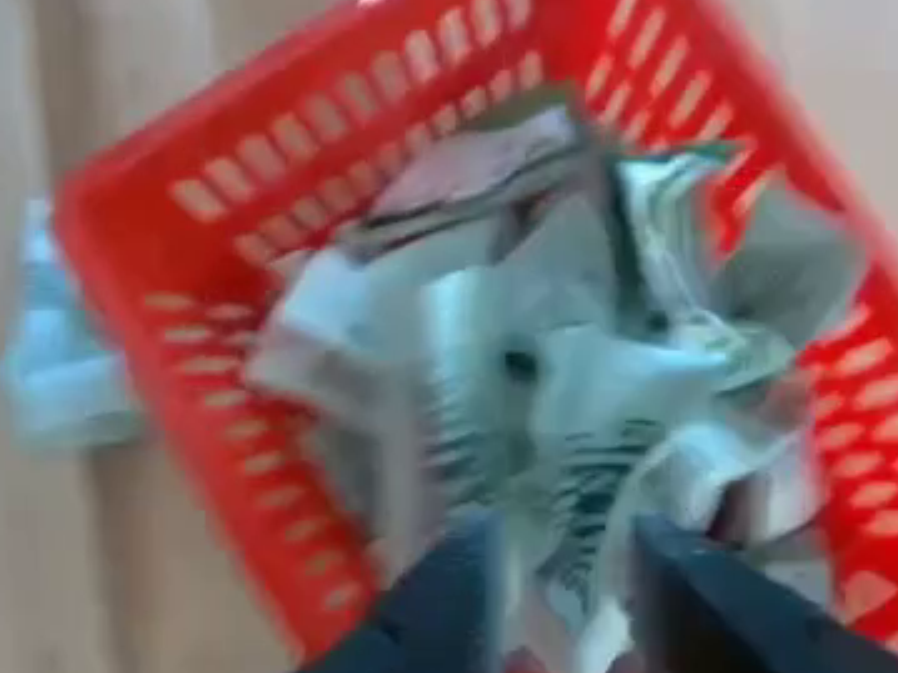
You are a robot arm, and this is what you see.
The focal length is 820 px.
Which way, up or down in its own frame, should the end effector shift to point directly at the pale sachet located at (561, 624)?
Down.
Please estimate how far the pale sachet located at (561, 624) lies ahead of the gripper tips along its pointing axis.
About 1.3 cm.
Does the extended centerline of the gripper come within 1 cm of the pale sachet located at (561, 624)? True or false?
False
